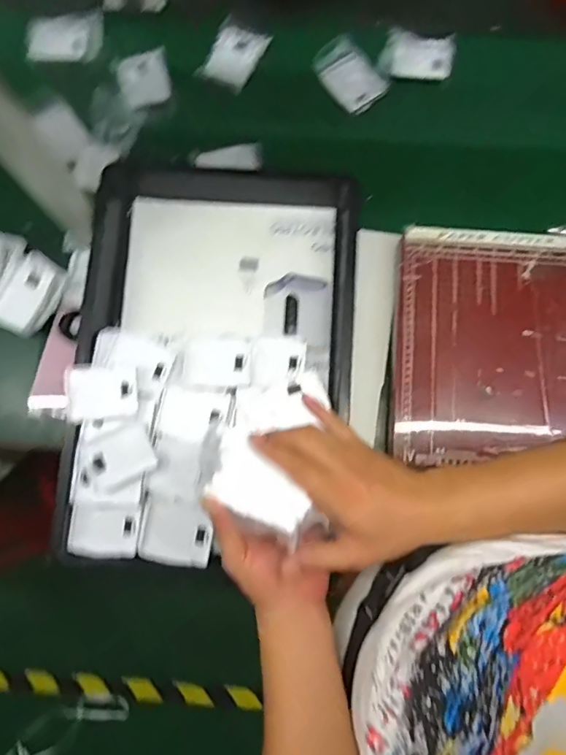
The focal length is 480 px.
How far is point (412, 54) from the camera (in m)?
0.786
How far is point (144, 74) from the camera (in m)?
0.780
